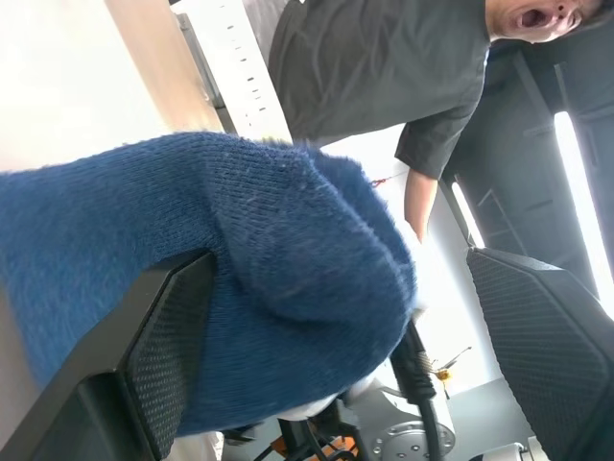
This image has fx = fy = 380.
Q: Estimate the real-world distance between the point at <225, 217> and the point at <39, 182>. Give it in mm.
A: 52 millimetres
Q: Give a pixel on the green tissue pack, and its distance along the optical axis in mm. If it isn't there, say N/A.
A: N/A
Q: Point to a dark shirt, then give the depth in mm. If it isn't there, say N/A.
A: <383, 67>, 827 millimetres
Q: In this picture, how far from the camera is the sock at <240, 289>? Give it in mm. If it isn't there, say N/A.
A: 97 millimetres
